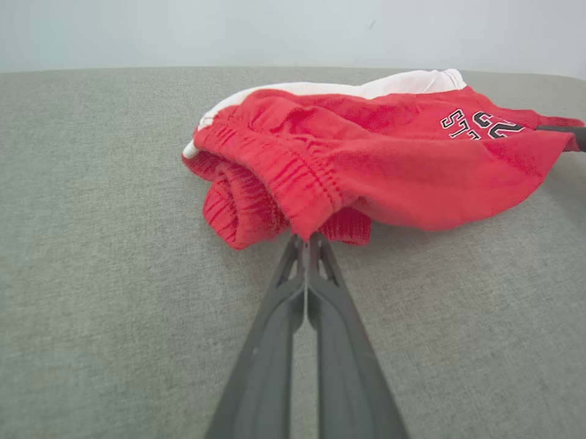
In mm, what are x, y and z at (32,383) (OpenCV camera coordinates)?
(-99, 62, 111)

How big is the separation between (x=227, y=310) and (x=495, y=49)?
703 millimetres

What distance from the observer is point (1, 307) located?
0.409ft

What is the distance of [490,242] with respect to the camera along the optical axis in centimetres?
17.7

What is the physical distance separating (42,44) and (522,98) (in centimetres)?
58.4

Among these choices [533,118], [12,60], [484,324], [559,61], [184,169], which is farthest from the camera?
[559,61]

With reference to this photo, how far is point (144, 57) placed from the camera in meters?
0.400

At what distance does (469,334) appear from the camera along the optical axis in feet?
0.473

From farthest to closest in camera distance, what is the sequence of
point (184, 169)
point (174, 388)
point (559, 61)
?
point (559, 61) → point (184, 169) → point (174, 388)

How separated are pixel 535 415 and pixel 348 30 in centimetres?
50.4

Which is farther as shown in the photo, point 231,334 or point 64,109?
point 64,109

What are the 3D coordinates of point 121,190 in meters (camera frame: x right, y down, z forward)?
(-0.096, -0.016, 0.167)

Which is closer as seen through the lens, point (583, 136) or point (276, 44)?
point (583, 136)

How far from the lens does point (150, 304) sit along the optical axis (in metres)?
0.132

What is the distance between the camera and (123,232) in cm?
15.1

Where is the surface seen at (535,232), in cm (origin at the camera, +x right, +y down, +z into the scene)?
(16.0, 0.9, 18.9)

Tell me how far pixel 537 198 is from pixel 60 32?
21.03 inches

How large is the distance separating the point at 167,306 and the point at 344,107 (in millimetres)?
154

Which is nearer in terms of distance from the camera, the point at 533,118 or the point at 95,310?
the point at 95,310

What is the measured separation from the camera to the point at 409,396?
126 millimetres

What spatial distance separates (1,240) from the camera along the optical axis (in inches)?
5.60

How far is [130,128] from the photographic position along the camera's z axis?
20.1cm

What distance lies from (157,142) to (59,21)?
30.9 cm
